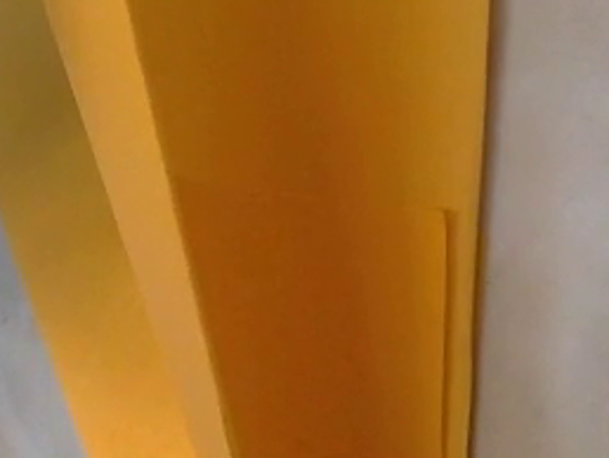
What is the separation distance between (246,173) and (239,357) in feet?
0.06

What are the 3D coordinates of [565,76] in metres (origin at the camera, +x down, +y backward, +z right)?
(-0.012, -0.074, 0.020)

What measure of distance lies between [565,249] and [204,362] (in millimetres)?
35

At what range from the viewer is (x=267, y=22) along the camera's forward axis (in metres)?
0.08

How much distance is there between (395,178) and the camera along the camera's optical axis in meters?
0.08

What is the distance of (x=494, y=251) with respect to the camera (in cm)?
7.8

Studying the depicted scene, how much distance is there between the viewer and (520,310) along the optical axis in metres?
0.08

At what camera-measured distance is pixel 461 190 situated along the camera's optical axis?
0.08 meters

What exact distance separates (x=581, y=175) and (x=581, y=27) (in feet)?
0.04

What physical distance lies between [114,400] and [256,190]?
52 mm

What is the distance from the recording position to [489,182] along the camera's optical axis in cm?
7.9

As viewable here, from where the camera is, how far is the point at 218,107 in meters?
0.08

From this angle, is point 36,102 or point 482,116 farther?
point 36,102

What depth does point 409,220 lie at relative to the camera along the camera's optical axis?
0.265ft

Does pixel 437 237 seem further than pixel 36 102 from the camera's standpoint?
No

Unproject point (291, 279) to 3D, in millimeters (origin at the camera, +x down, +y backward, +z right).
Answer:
(5, -84, -1)

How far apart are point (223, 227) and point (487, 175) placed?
0.078ft

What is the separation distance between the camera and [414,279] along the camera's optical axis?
8.1 centimetres

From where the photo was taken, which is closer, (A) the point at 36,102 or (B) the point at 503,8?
(B) the point at 503,8

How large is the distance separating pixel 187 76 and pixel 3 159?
78 millimetres

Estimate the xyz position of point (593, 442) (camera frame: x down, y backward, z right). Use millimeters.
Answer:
(17, -72, 22)
